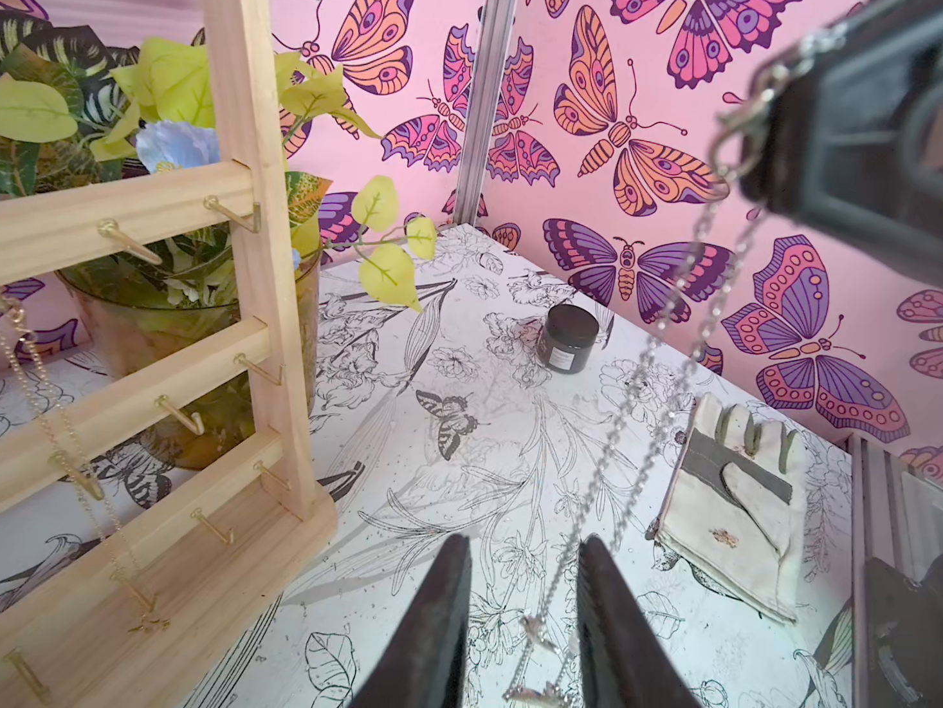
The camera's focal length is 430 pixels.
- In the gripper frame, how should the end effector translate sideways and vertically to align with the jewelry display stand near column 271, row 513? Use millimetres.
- Aligning the claw with the jewelry display stand near column 271, row 513 in the gripper's frame takes 201 millimetres to the left and 196 millimetres down.
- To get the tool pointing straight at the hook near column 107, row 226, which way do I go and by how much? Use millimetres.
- In its own frame, the gripper should go toward the hook near column 107, row 226 by 160 millimetres to the left and 42 millimetres up.
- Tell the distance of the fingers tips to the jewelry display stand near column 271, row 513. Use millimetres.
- Straight-line range from the fingertips to the jewelry display stand near column 271, row 513: 331 millimetres.
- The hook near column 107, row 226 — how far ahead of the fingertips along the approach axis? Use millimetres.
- The approach-axis offset between the TCP and the hook near column 107, row 226 is 99 millimetres.
